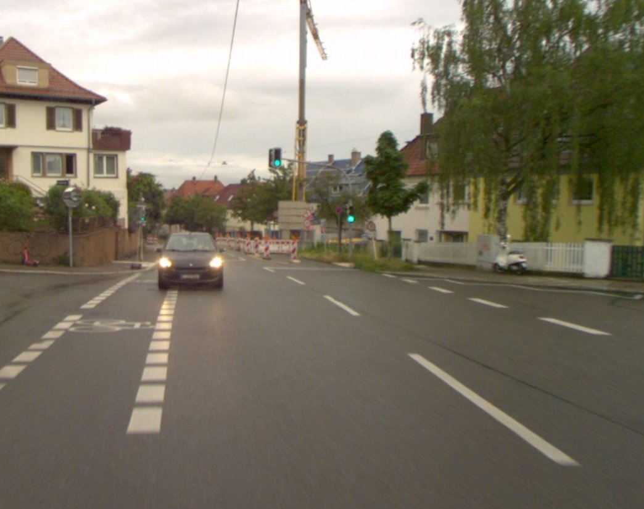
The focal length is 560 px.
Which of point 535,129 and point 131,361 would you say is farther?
point 535,129

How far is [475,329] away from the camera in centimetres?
957

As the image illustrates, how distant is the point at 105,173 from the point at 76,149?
8.01 feet

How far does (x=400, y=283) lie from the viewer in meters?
17.7

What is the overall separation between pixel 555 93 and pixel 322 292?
12.2 metres

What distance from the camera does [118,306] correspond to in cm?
1087

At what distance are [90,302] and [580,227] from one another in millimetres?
24896

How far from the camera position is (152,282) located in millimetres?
16491

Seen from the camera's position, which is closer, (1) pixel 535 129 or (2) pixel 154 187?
(1) pixel 535 129

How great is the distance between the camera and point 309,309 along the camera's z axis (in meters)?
10.9

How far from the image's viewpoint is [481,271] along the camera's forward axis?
23.5m

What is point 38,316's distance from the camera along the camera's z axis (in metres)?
9.51

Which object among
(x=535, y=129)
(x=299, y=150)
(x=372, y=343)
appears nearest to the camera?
(x=372, y=343)

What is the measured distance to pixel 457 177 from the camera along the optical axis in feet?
75.1

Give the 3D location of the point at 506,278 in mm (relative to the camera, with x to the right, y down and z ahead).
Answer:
(5500, 777, 20996)

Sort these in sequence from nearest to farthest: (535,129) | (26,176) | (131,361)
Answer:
(131,361) < (535,129) < (26,176)

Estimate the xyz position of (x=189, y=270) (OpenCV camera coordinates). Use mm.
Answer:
(-3540, 432, 14293)

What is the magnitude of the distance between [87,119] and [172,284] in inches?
910

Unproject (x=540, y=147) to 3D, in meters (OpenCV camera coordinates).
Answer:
(7.74, -4.14, 24.94)

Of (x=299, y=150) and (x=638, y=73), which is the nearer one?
(x=638, y=73)

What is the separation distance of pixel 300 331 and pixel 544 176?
20.0 metres

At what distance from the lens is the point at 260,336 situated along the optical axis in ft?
26.8

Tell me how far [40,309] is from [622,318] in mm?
10969
